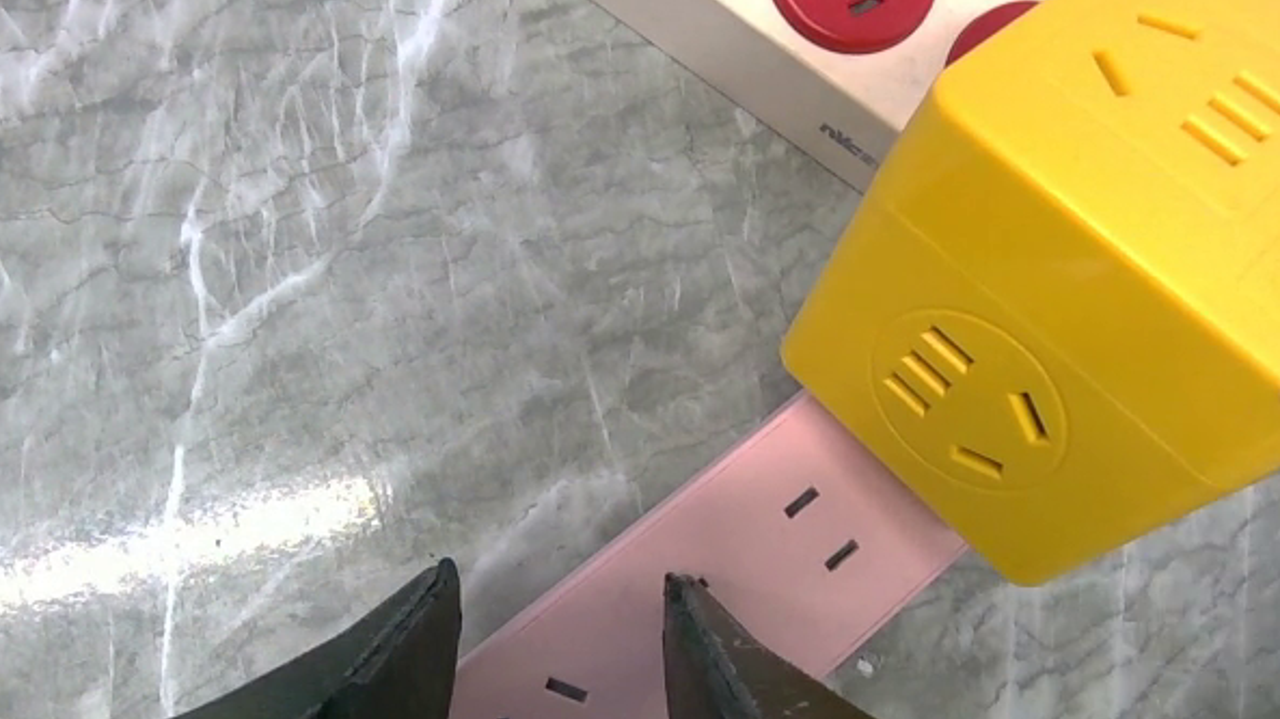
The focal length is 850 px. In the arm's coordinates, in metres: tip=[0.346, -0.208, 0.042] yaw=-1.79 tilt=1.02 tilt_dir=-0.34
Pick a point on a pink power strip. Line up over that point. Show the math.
Pink power strip: at (618, 702)
Going straight down, the gripper lands at: (556, 589)
Error right in the picture ≈ 0.012 m
Error up in the picture ≈ -0.020 m
Picture right, in the arm's axes = (cos(yaw), sin(yaw)) = (cos(-1.79), sin(-1.79)) = (-0.217, -0.976)
Picture up, in the arm's axes = (-sin(yaw), cos(yaw)) = (0.976, -0.217)
Move = error right × picture right + error up × picture up = 0.012 × (-0.217, -0.976) + (-0.020) × (0.976, -0.217) = (-0.022, -0.007) m
New position = tip + move = (0.346, -0.208) + (-0.022, -0.007) = (0.324, -0.215) m
Length of the move = √((-0.022)² + (-0.007)²) = 0.023 m
Lined up before moving (within 0.02 m)? 0.023 ≥ 0.02, so no
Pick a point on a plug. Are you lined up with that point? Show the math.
Plug: at (1071, 268)
Going straight down, the gripper lands at: (556, 589)
Error right in the picture ≈ 0.047 m
Error up in the picture ≈ 0.036 m
Picture right, in the arm's axes = (cos(yaw), sin(yaw)) = (cos(-1.79), sin(-1.79)) = (-0.217, -0.976)
Picture up, in the arm's axes = (-sin(yaw), cos(yaw)) = (0.976, -0.217)
Move = error right × picture right + error up × picture up = 0.047 × (-0.217, -0.976) + 0.036 × (0.976, -0.217) = (0.025, -0.054) m
New position = tip + move = (0.346, -0.208) + (0.025, -0.054) = (0.371, -0.262) m
Length of the move = √(0.025² + (-0.054)²) = 0.060 m
Lined up (within 0.02 m)? 0.060 ≥ 0.02, so no
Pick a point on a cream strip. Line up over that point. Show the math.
Cream strip: at (855, 31)
Going straight down, the gripper lands at: (556, 589)
Error right in the picture ≈ 0.056 m
Error up in the picture ≈ 0.111 m
Picture right, in the arm's axes = (cos(yaw), sin(yaw)) = (cos(-1.79), sin(-1.79)) = (-0.217, -0.976)
Picture up, in the arm's axes = (-sin(yaw), cos(yaw)) = (0.976, -0.217)
Move = error right × picture right + error up × picture up = 0.056 × (-0.217, -0.976) + 0.111 × (0.976, -0.217) = (0.096, -0.079) m
New position = tip + move = (0.346, -0.208) + (0.096, -0.079) = (0.442, -0.287) m
Length of the move = √(0.096² + (-0.079)²) = 0.124 m
Lined up before moving (within 0.02 m)? 0.124 ≥ 0.02, so no
